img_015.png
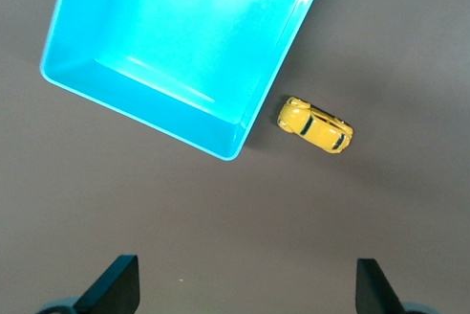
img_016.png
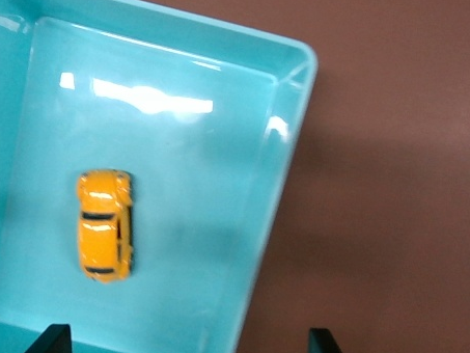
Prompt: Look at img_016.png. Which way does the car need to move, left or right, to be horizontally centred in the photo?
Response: right

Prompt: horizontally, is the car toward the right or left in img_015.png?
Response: right

